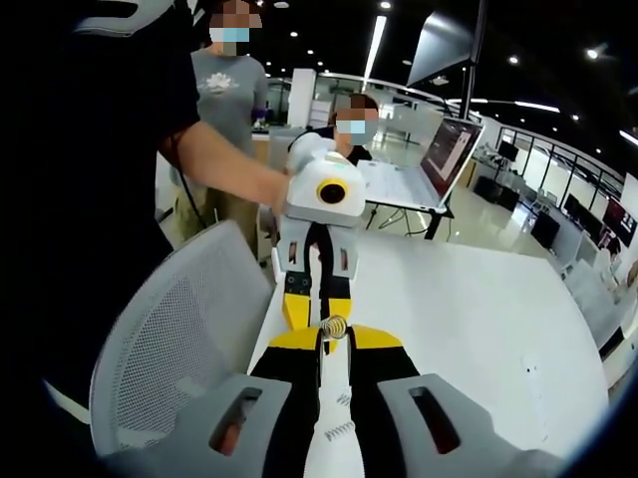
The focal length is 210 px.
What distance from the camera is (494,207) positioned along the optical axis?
386.6 centimetres

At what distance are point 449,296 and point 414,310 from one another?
0.12 meters

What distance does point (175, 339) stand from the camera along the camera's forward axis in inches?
7.52

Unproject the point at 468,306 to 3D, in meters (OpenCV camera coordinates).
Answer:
(0.336, 0.176, 0.409)

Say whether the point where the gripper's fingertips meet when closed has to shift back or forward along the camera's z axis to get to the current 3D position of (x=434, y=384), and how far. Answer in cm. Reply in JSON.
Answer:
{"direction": "back", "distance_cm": 7.5}

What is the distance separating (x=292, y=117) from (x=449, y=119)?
505.0cm

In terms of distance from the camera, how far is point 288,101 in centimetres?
451.4

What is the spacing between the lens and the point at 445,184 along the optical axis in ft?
1.55

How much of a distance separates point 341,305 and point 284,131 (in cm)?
132.7

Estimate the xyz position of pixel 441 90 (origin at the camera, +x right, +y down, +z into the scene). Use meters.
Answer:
(2.980, -3.817, 4.062)

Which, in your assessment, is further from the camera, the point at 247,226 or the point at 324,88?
the point at 324,88

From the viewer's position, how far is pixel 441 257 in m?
0.57

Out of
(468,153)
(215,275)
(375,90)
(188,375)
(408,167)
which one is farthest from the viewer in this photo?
(375,90)

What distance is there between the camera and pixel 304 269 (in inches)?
8.57

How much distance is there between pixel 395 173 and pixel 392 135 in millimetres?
4993

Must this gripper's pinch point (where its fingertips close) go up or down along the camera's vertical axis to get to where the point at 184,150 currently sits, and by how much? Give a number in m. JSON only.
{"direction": "up", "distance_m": 0.194}

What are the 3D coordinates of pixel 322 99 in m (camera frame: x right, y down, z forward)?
(-0.170, -3.538, 4.751)

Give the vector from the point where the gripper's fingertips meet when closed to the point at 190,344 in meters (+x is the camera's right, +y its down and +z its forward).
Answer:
(-0.189, 0.086, 0.083)

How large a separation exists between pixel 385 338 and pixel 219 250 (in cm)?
27.7

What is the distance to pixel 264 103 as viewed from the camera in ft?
2.44

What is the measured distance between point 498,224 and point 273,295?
4.32 meters

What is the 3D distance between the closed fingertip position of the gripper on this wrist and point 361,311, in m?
0.28

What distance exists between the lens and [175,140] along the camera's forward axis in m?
0.25

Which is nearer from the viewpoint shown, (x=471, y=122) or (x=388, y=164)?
(x=471, y=122)

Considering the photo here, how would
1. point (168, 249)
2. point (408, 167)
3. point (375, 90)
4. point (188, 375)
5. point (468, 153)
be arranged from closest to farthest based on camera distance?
1. point (188, 375)
2. point (168, 249)
3. point (468, 153)
4. point (408, 167)
5. point (375, 90)

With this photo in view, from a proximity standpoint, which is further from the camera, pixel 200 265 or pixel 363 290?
pixel 363 290

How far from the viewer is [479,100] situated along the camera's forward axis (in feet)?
12.21
